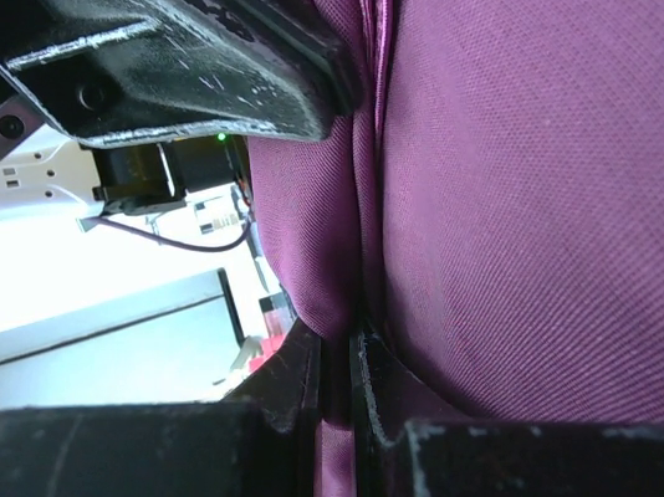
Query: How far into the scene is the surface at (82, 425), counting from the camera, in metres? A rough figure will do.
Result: 0.03 m
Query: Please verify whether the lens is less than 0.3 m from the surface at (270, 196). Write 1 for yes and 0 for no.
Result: 1
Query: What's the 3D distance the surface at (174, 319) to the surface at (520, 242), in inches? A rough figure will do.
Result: 101 in
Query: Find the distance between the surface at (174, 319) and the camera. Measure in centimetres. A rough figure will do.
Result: 248 cm
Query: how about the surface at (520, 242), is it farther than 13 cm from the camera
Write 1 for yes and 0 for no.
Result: 0
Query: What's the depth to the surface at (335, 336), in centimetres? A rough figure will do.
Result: 12 cm
